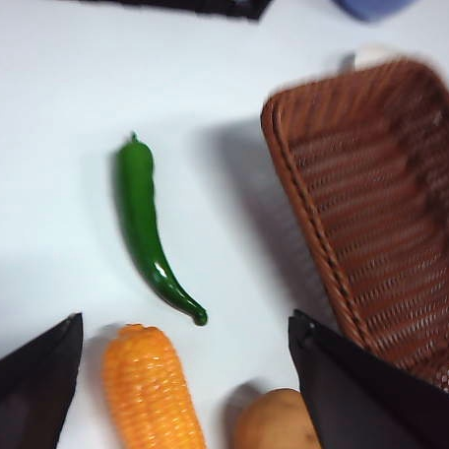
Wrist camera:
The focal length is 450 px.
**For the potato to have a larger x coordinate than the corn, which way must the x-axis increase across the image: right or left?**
right

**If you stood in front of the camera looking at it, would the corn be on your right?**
yes

